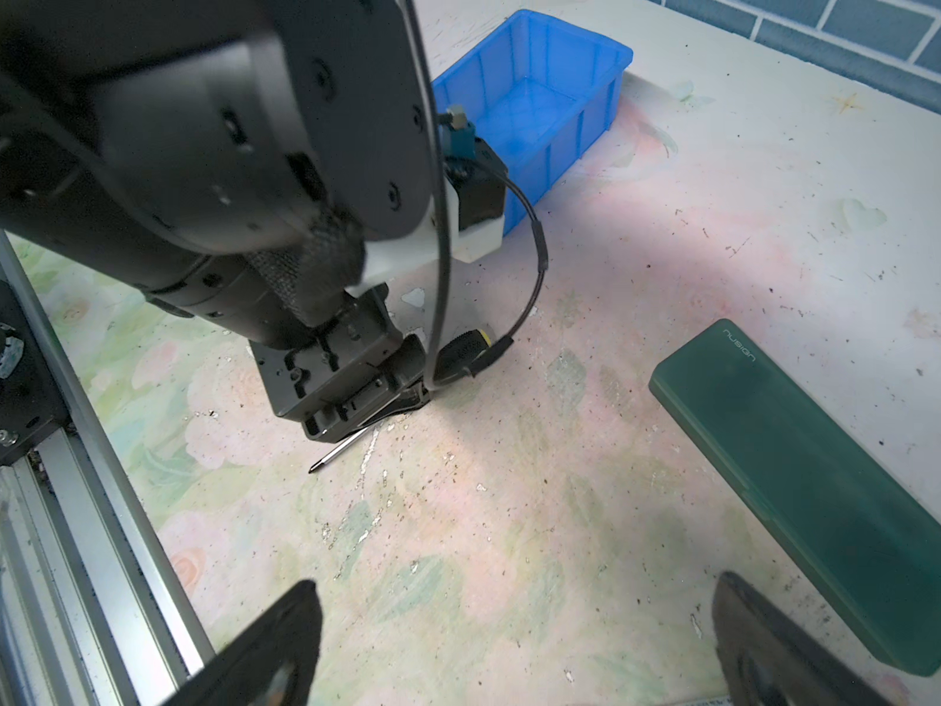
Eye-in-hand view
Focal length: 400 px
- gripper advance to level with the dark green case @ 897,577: 84 mm
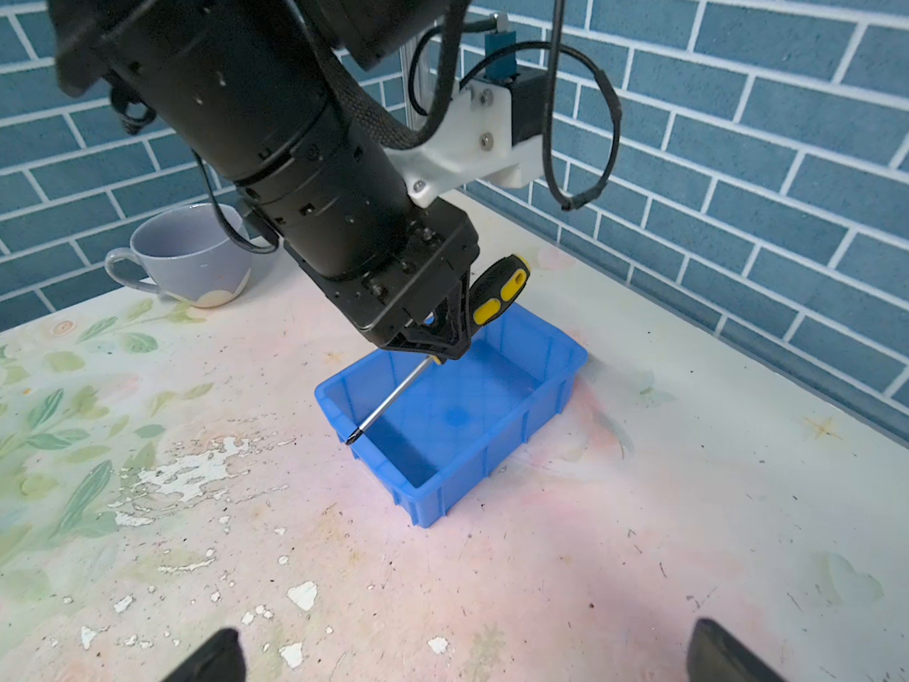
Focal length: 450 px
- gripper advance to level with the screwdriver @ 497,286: 160 mm
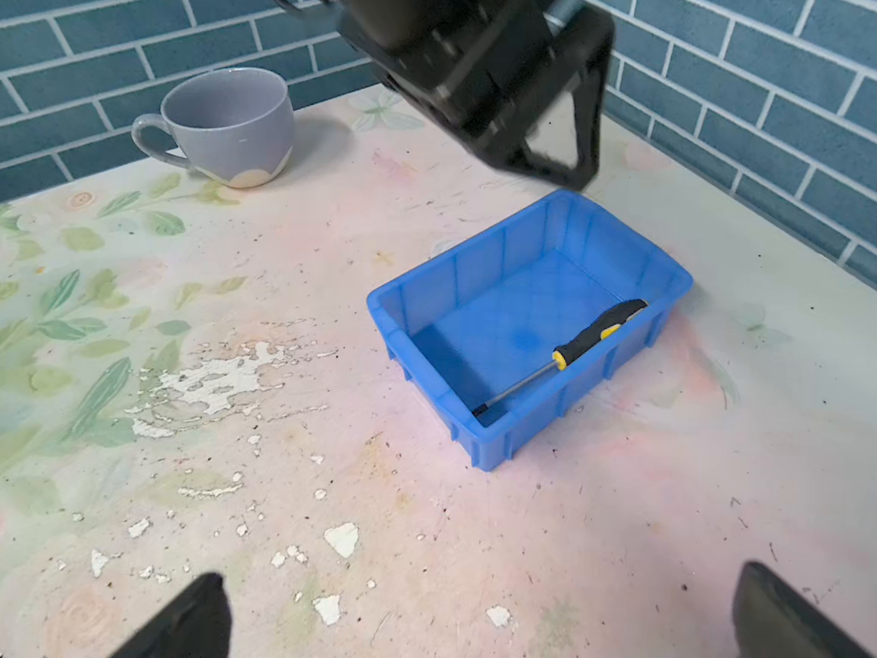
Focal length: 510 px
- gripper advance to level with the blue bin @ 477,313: 308 mm
